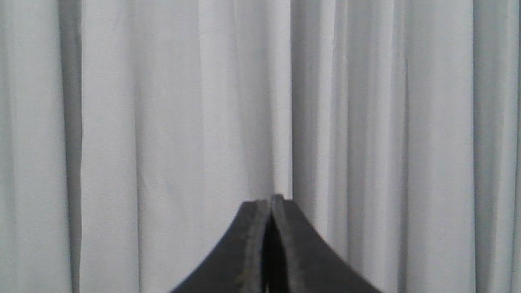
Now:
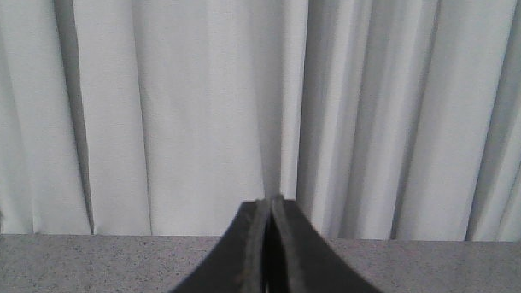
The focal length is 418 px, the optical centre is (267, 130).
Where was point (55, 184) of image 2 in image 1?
[43, 276]
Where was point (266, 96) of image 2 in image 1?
[257, 178]
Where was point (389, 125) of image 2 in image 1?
[379, 200]
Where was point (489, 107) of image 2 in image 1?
[470, 179]
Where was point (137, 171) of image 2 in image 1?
[130, 259]
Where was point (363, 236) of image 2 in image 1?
out of view
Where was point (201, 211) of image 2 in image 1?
out of view
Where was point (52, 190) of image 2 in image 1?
[40, 283]
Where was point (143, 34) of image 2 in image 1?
[143, 123]
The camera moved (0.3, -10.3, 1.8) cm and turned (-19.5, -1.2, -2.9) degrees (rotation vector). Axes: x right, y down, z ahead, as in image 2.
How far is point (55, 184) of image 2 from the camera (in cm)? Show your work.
In image 1: (43, 276)
Lens distortion: small
Without the rotation = (43, 276) rotated by (19.5, 1.2, 2.9) degrees = (62, 117)
Shift in y = 117 − 184 = -67 px
Pixels from centre = 117 − 130 = -13 px
Depth = (focal length × move down − pixels from centre × move ahead) ÷ shift = (418 × (-10.3) − (-13) × 1.8) ÷ (-67) = (-4305.4 − (-23.4)) ÷ (-67) = -4282 ÷ (-67) = 63.9 cm
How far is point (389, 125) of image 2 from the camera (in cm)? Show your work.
In image 1: (379, 200)
Lens distortion: small
Without the rotation = (379, 200) rotated by (19.5, 1.2, 2.9) degrees = (388, 62)
Shift in y = 62 − 125 = -63 px
Pixels from centre = 62 − 130 = -68 px
Depth = (focal length × move down − pixels from centre × move ahead) ÷ shift = (418 × (-10.3) − (-68) × 1.8) ÷ (-63) = (-4305.4 − (-122.4)) ÷ (-63) = -4183 ÷ (-63) = 66.4 cm
